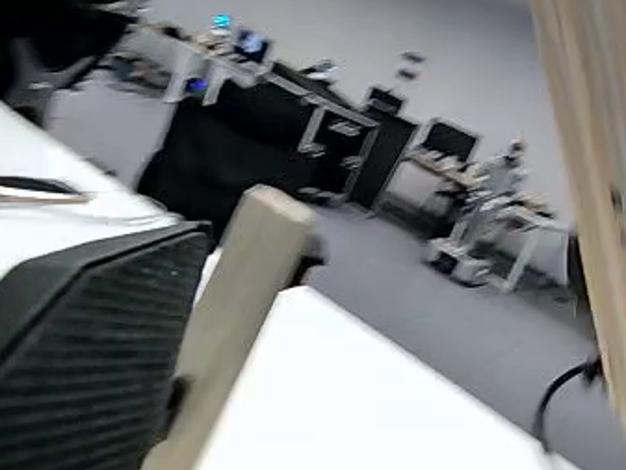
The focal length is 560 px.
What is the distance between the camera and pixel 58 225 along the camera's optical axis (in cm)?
76.5

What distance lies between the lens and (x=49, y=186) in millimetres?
862

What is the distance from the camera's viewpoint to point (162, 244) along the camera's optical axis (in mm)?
85

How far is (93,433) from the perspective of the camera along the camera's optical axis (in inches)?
2.72

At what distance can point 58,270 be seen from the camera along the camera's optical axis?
2.71 inches

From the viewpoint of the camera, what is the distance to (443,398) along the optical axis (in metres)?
0.694

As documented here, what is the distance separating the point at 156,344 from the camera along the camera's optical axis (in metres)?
0.083

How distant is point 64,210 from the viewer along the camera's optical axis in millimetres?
816

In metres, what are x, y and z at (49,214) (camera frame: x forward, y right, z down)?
(0.786, -0.326, -0.028)

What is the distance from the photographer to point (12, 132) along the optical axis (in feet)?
3.403
